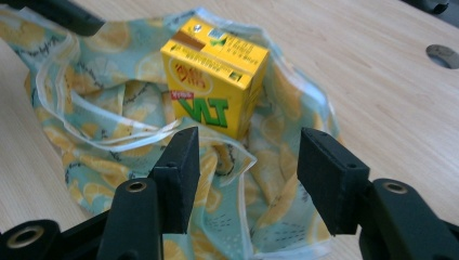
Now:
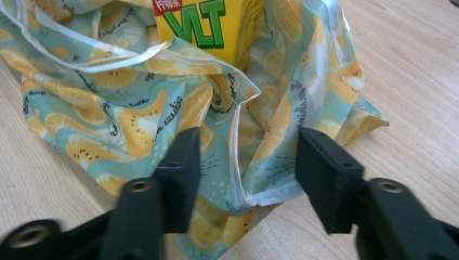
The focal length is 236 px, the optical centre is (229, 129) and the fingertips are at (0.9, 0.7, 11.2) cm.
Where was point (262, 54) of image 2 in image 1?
[261, 120]
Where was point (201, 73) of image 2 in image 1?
[207, 145]
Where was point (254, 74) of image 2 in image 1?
[254, 139]
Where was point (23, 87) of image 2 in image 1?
[63, 159]
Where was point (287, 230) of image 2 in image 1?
out of view
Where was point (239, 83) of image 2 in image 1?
[237, 152]
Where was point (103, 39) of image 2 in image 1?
[126, 108]
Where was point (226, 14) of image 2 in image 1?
[229, 109]
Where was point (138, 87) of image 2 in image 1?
[154, 155]
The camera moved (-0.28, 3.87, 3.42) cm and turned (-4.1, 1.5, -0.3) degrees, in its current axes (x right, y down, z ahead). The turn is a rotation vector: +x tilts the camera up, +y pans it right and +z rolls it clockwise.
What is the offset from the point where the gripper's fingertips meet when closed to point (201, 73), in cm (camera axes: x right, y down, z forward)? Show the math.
Same point in image 1: (207, 145)
Lens distortion: small
Without the rotation = (207, 145) rotated by (4.1, -1.5, 0.3) degrees = (201, 128)
Parallax in y = 128 - 73 = 55 px
Pixels from centre = 128 - 129 = -1 px
Depth = (focal length * move down - pixels from centre * move ahead) / parallax = (236 * 3.87 - (-1) * 3.42) / 55 = (913.32 - (-3.42)) / 55 = 916.74 / 55 = 16.7 cm
Right of the camera = (x - centre x) * depth / focal length = (201 - 229) * 16.7 / 236 = -2.0 cm
Down from the camera = (y - centre y) * depth / focal length = (73 - 129) * 16.7 / 236 = -4.0 cm
Offset = (right, down, depth) - fingertips = (-2.0, -4.0, 16.7) - (0.9, 0.7, 11.2) = (-2.9, -4.7, 5.5) cm
Would the fingertips close on that exact spot? no
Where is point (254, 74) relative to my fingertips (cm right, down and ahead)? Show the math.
Same point in image 1: (254, 139)
Lens distortion: small
Without the rotation = (254, 139) rotated by (4.1, -1.5, 0.3) degrees = (248, 122)
Parallax in y = 122 - 74 = 48 px
Pixels from centre = 122 - 129 = -7 px
Depth = (focal length * move down - pixels from centre * move ahead) / parallax = (236 * 3.87 - (-7) * 3.42) / 48 = (913.32 - (-23.94)) / 48 = 937.26 / 48 = 19.5 cm
Right of the camera = (x - centre x) * depth / focal length = (254 - 229) * 19.5 / 236 = 2.1 cm
Down from the camera = (y - centre y) * depth / focal length = (74 - 129) * 19.5 / 236 = -4.5 cm
Offset = (right, down, depth) - fingertips = (2.1, -4.5, 19.5) - (0.9, 0.7, 11.2) = (1.2, -5.2, 8.3) cm
Would the fingertips close on that exact spot? no
